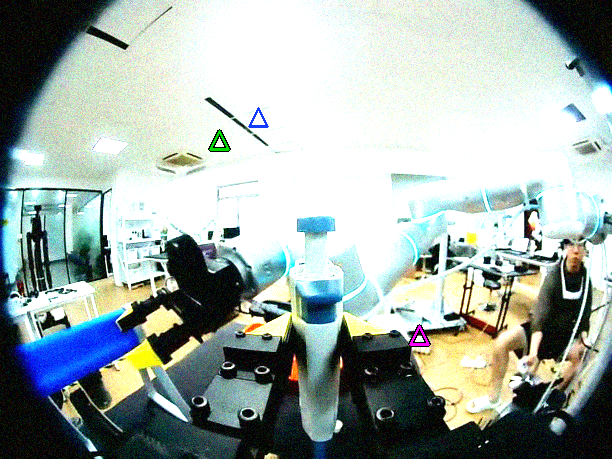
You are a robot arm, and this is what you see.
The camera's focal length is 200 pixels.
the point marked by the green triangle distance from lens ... 2.81 m
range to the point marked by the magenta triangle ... 1.78 m
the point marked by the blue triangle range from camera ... 2.30 m
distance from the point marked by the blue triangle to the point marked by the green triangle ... 0.97 m
